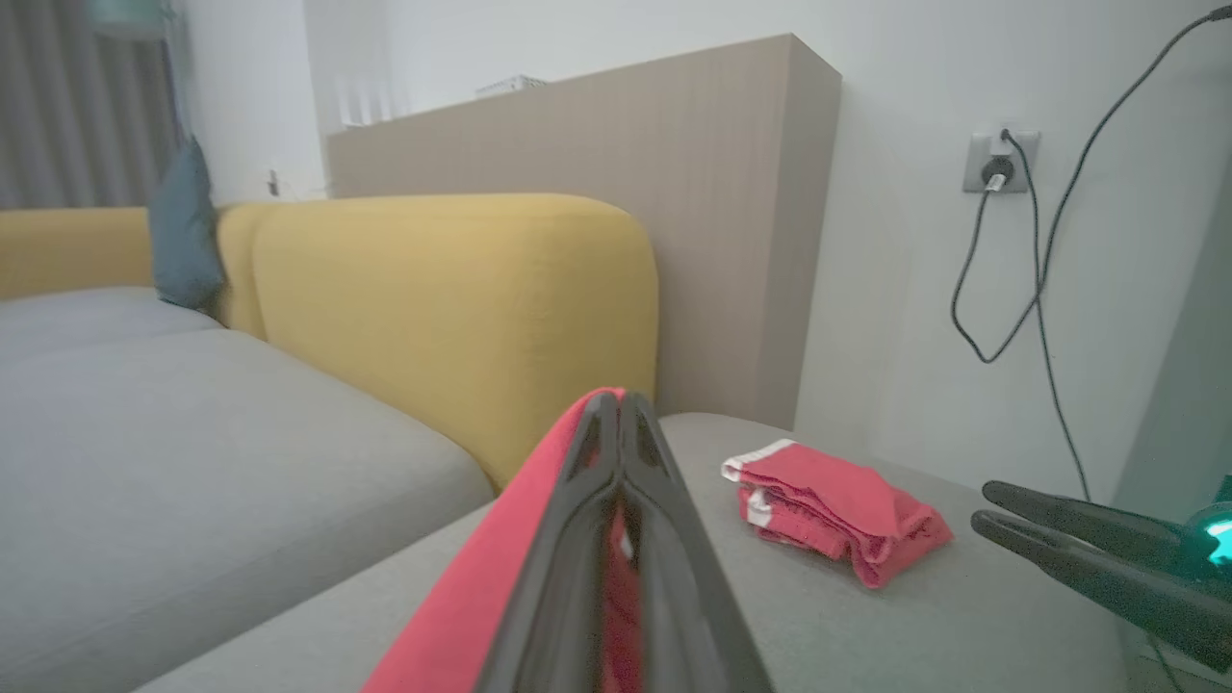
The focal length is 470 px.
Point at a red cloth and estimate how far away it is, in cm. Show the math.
Position in the image: (823, 506)
Opposite edges: (727, 461), (924, 553)
Apparent size = √((924 − 727)² + (553 − 461)²) = 217 px
Actual size ≈ 18.0 cm
Depth = focal length × actual size / apparent size = 470 × 18.0 / 217 = 39.0 cm
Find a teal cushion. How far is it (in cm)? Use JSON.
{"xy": [181, 210], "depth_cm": 134.6}
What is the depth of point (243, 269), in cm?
130.5
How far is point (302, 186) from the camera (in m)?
1.69
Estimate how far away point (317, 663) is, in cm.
29.2
